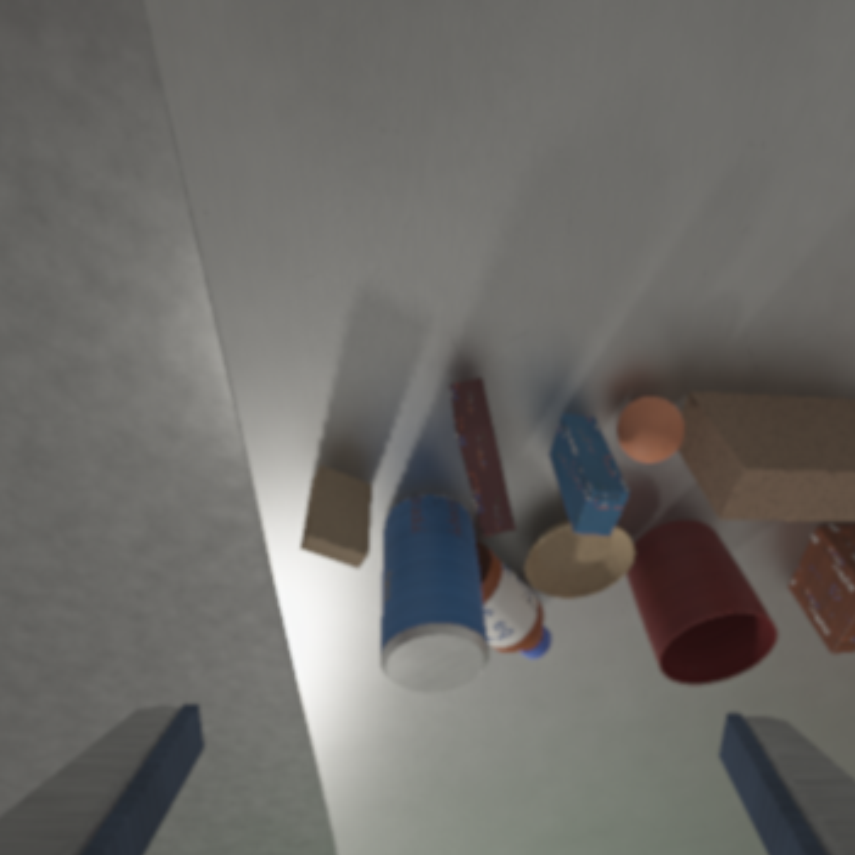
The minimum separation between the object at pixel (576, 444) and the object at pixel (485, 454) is 33 mm.
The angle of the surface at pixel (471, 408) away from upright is 0 deg.
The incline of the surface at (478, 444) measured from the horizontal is 1 deg.
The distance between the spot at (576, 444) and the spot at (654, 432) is 48 mm.
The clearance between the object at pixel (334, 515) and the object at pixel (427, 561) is 20 mm.
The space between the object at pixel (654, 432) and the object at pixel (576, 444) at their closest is 10 mm.
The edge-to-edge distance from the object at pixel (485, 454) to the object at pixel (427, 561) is 18 mm.
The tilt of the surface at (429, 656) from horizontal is 0 deg.
